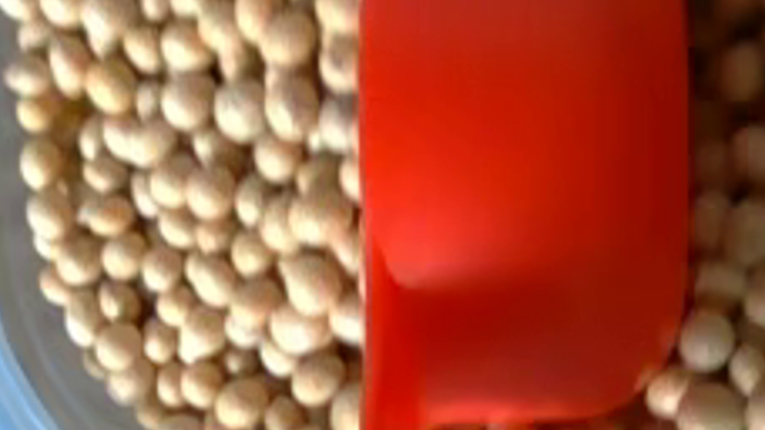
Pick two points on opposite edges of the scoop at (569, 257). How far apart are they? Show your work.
Actual size ~ 3.0 cm
Opposite edges: (364, 255), (683, 259)
Size in the image = sqrt((683 - 364)**2 + (259 - 255)**2) = 319 px
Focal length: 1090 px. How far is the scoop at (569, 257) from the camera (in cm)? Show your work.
Depth = focal length * actual size / size in the image = 1090 * 3.0 / 319 = 10.3 cm
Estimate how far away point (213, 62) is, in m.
0.136
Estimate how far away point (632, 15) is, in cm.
9.6
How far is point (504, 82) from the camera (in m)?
0.095
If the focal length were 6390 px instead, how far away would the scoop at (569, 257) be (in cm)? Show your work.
Depth = focal length * actual size / size in the image = 6390 * 3.0 / 319 = 60.1 cm
